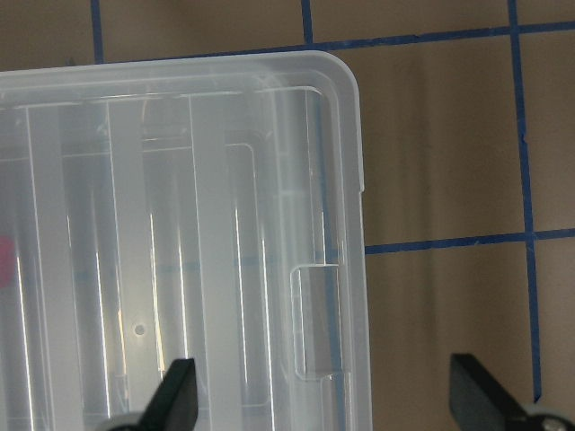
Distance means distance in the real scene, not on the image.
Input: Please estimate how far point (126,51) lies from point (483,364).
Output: 54.8cm
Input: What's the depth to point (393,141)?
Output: 47.7cm
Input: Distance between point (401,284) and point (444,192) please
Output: 11.7cm
